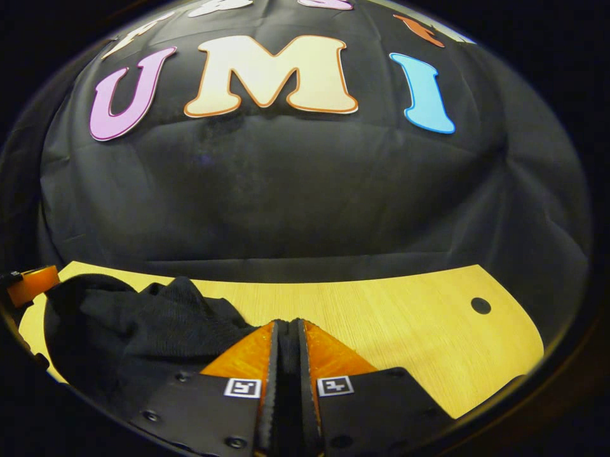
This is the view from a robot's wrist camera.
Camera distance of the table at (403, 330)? approximately 0.226 meters
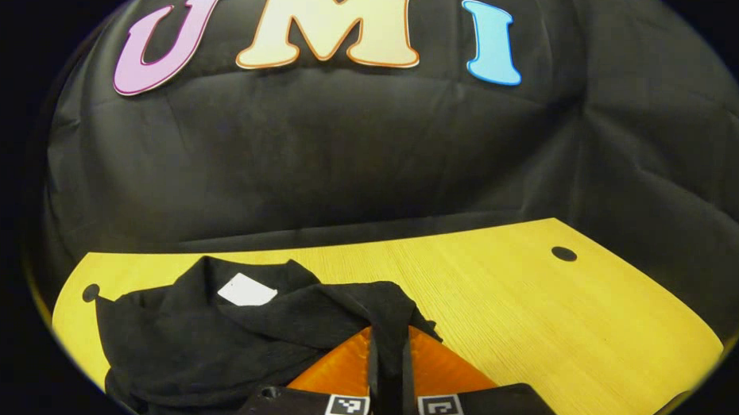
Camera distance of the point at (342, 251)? approximately 0.410 meters
